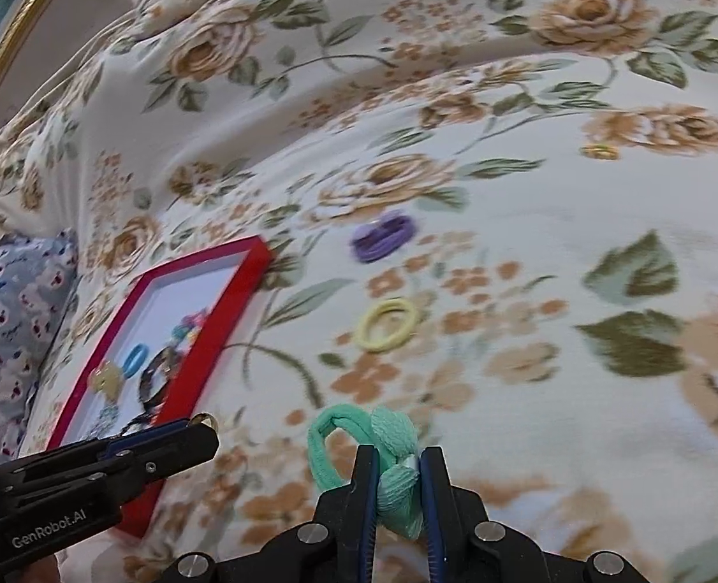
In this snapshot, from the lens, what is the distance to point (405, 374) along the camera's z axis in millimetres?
199

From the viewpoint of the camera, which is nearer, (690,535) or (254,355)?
(690,535)

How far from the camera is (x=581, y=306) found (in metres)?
0.174

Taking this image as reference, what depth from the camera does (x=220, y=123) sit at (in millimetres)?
585

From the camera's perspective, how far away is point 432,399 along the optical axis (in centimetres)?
17.7

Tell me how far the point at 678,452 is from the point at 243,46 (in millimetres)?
701

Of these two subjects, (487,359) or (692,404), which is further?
(487,359)

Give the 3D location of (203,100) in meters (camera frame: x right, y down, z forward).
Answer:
(-0.264, -0.330, 0.572)

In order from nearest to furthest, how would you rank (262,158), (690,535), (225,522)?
(690,535) → (225,522) → (262,158)

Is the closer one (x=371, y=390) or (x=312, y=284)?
(x=371, y=390)

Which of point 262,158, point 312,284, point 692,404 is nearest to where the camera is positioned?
point 692,404

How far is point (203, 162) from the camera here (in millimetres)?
614

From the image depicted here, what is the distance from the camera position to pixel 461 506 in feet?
0.273

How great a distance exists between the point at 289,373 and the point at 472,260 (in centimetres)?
13.6

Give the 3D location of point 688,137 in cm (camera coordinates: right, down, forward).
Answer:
(27.3, -15.0, 22.9)

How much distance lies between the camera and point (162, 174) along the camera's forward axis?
0.629 meters

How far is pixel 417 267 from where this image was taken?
0.855ft

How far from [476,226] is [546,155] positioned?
4.22 inches

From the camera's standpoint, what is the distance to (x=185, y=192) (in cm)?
64.3

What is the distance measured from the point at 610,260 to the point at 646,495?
5.20 inches

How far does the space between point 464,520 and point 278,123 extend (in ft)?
2.010

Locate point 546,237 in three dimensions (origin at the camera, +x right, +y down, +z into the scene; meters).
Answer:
(0.114, -0.037, 0.223)

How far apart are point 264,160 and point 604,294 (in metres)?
0.564
